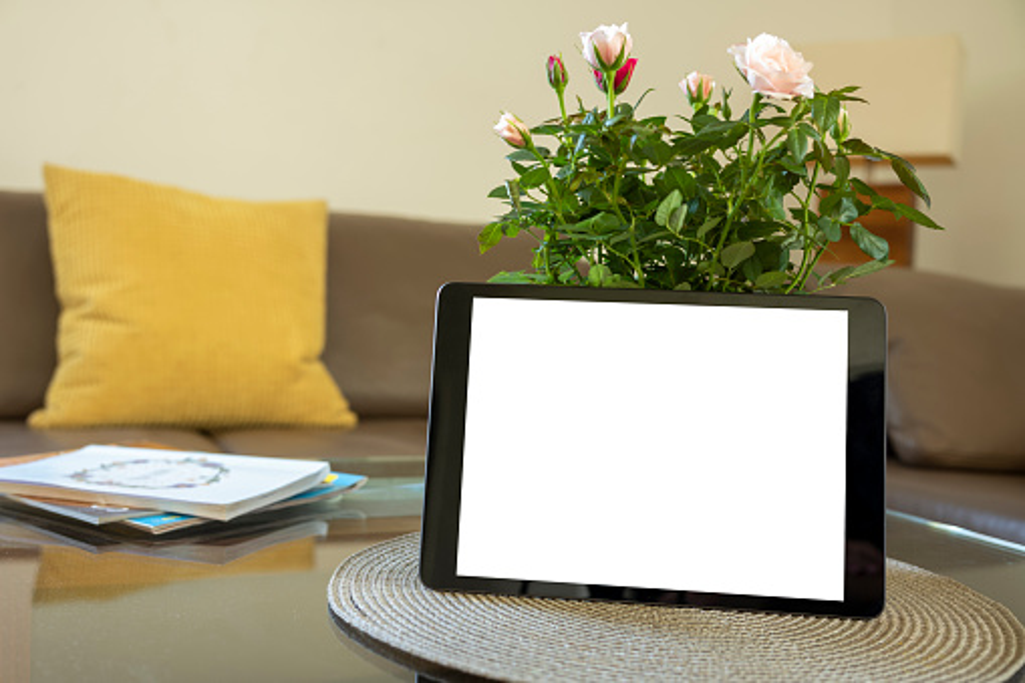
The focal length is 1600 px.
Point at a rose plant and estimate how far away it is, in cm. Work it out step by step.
Position in the image: (695, 182)
Endpoints: (494, 190), (917, 178)
Size in pixels = √((917 − 494)² + (190 − 178)²) = 423 px
Real size ≈ 24.0 cm
Distance = focal length × real size ÷ size in pixels = 1600 × 24.0 ÷ 423 = 90.8 cm
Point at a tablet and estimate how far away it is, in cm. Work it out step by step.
Position in the image: (659, 446)
Endpoints: (429, 434), (881, 462)
Size in pixels = √((881 − 429)² + (462 − 434)²) = 453 px
Real size ≈ 24.7 cm
Distance = focal length × real size ÷ size in pixels = 1600 × 24.7 ÷ 453 = 87.2 cm
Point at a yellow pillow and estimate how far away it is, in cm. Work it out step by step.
Position in the image: (186, 307)
Endpoints: (53, 258), (355, 416)
Size in pixels = √((355 − 53)² + (416 − 258)²) = 341 px
Real size ≈ 44.2 cm
Distance = focal length × real size ÷ size in pixels = 1600 × 44.2 ÷ 341 = 207.4 cm
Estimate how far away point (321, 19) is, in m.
2.85
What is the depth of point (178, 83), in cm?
271.5
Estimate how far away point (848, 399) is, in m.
0.87
